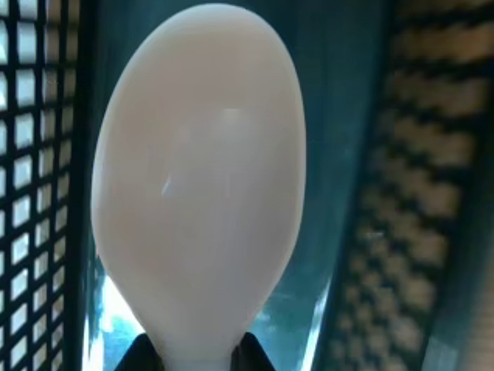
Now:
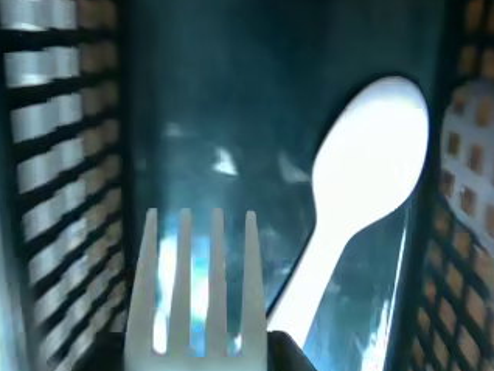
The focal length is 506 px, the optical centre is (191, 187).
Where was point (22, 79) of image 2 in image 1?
out of view
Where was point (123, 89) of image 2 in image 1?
[82, 114]
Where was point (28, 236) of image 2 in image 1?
out of view
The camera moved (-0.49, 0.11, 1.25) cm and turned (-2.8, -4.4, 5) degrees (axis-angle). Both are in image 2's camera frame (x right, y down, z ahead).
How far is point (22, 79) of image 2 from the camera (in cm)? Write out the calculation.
In image 1: out of view, so can't triangulate
Depth: about 11.3 cm
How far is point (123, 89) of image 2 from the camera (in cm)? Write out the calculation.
In image 1: (82, 114)
Lens distortion: small
Without the rotation = (82, 114) rotated by (2.8, 4.4, -5) degrees = (114, 98)
Parallax in x = 114 - 123 = -9 px, too small to triangulate
Depth: about 17.4 cm
